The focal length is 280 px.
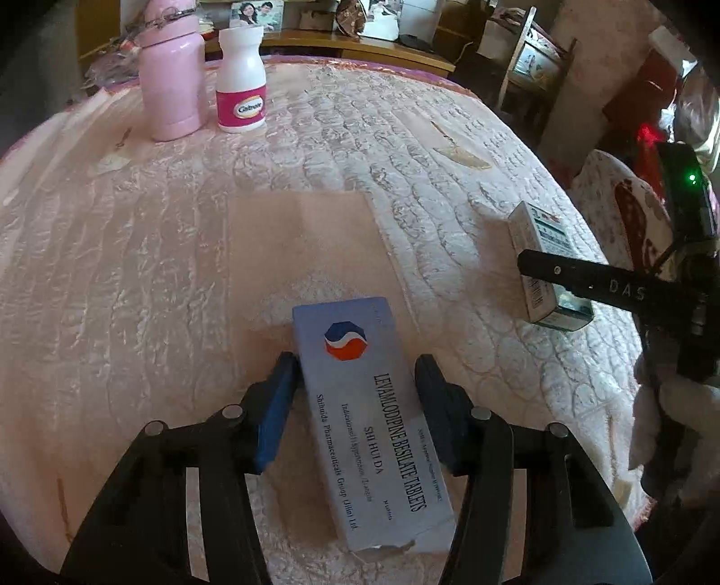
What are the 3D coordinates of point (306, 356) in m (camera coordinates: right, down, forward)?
(-0.019, 0.024, 0.104)

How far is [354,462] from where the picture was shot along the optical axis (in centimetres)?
8.4

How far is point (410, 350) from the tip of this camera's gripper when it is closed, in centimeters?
3.0

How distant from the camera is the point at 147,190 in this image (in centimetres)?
16.2

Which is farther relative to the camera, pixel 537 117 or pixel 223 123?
pixel 537 117

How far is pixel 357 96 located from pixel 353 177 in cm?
20.1

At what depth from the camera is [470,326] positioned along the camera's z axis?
153 mm

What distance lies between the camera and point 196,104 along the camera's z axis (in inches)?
7.36

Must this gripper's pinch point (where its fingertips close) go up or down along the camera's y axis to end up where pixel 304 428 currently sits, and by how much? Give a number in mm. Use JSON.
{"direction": "down", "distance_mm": 25}

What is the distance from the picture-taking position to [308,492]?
0.095 meters

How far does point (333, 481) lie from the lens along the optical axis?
0.260ft

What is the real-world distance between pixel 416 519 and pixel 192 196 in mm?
225

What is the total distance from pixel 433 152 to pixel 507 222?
4.17 inches

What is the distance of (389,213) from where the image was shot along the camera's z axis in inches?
7.39

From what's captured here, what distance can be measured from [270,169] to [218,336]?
0.135 m

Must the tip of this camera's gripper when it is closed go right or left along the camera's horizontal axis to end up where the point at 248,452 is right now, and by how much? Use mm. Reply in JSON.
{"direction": "left", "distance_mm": 29}

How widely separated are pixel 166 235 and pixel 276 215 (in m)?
0.077

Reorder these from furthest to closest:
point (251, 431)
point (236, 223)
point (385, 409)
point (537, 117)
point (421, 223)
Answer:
point (537, 117) → point (421, 223) → point (236, 223) → point (385, 409) → point (251, 431)

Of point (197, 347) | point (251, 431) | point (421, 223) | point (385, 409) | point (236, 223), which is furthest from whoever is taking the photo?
point (421, 223)

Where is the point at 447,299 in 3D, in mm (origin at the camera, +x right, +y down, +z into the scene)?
(54, 4, 160)

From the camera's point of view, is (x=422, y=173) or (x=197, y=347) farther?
(x=422, y=173)

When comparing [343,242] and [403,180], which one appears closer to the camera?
[343,242]

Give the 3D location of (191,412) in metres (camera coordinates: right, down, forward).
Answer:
(-0.076, 0.055, 0.102)

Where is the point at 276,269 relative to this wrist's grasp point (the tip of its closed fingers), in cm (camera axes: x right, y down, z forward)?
(-4.4, -4.8, 1.8)

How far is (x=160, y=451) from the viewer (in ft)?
0.177

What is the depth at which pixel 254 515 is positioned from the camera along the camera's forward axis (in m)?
0.085
